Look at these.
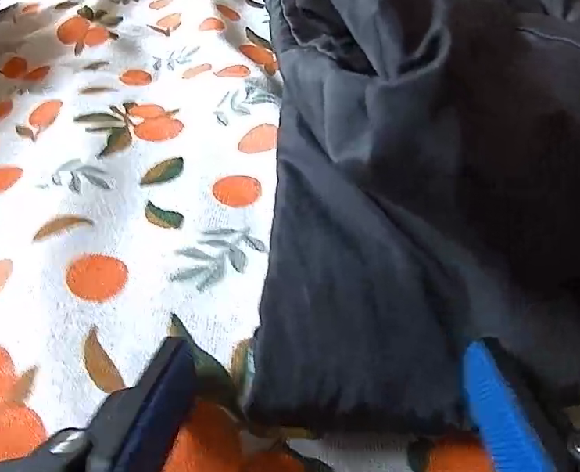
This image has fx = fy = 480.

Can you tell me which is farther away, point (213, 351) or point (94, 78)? Point (94, 78).
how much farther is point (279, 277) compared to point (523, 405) 4.0 cm.
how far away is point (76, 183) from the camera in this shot 17.0 cm.
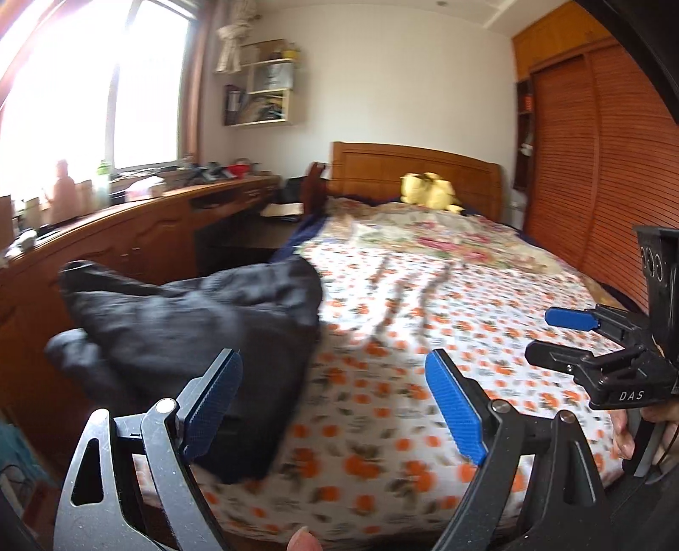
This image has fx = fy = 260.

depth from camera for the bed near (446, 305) 57.7 cm.
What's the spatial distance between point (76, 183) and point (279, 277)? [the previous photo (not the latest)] 9.9 cm.
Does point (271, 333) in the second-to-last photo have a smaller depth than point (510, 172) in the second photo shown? Yes.
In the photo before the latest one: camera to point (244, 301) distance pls 13.8 cm.
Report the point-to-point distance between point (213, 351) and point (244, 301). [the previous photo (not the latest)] 2.0 cm.
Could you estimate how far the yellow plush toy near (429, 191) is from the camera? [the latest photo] 153.1 cm.
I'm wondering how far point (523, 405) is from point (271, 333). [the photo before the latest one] 5.8 cm.
